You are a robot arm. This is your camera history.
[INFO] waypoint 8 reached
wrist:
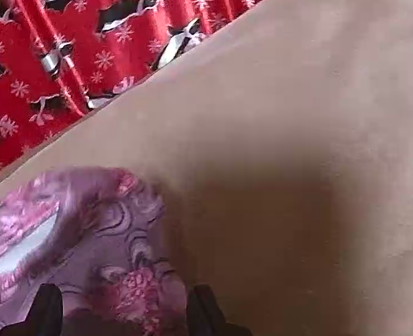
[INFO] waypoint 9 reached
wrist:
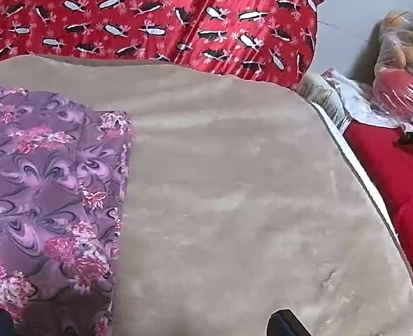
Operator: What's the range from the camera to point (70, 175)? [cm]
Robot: 24.6 cm
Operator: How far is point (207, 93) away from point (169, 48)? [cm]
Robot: 20.5 cm
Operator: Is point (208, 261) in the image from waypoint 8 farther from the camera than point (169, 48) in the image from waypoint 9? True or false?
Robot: false
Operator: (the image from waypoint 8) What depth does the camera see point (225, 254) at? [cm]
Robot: 14.9 cm
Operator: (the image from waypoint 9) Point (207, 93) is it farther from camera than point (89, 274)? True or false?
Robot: true
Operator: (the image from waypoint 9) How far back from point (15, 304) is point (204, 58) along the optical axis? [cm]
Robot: 50.5 cm
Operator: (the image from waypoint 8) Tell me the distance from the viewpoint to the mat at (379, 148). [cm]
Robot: 13.9 cm
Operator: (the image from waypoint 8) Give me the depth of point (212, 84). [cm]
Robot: 20.8 cm
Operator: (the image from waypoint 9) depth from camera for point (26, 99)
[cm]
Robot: 32.9 cm
